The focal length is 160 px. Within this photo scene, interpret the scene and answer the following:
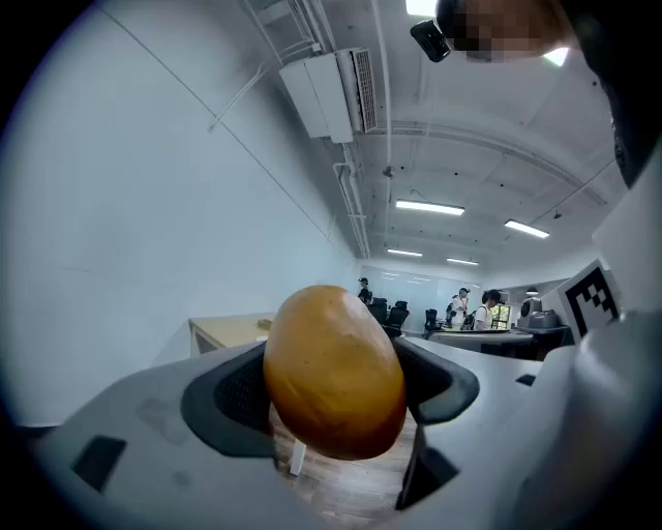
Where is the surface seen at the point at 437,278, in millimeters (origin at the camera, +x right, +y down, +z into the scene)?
(3563, 492, 4681)

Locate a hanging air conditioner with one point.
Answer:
(337, 93)

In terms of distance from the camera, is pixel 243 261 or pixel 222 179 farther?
pixel 243 261

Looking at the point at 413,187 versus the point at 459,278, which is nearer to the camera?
the point at 413,187

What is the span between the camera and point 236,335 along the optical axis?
2.699 feet

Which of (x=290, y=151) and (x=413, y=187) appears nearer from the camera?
(x=290, y=151)

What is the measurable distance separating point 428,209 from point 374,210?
2.040 m

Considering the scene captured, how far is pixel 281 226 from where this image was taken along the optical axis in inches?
63.29

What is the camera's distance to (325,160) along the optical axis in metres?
2.239

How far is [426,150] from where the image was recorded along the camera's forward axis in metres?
1.881

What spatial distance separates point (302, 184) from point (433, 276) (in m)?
4.998

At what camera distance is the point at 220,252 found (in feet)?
3.227

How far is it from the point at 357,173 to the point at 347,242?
2304mm

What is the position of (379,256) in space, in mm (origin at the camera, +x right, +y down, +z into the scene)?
(1694, -294, 5415)

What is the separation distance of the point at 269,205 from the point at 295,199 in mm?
453

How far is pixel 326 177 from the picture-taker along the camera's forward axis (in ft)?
7.868

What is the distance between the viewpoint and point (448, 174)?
84.86 inches

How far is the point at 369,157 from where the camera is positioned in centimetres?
235.7
